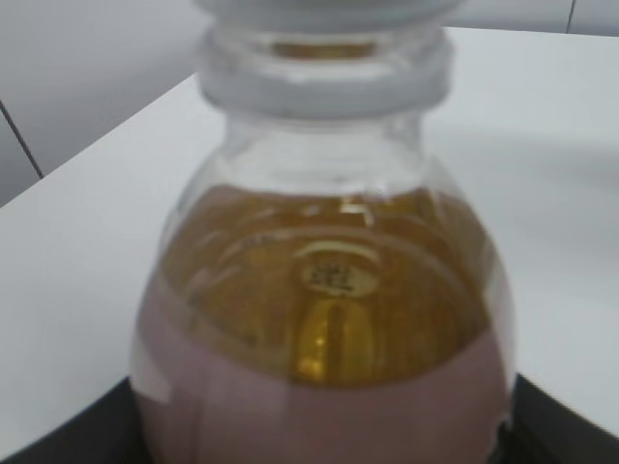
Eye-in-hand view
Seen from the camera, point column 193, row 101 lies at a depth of 515 mm.
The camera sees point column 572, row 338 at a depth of 250 mm.
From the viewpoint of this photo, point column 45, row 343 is 284 mm away.
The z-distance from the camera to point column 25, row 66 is 452 mm.
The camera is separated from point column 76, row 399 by 254 mm.
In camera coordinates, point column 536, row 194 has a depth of 338 mm.
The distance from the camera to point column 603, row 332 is 250 mm.
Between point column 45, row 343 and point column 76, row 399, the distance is 50 mm.
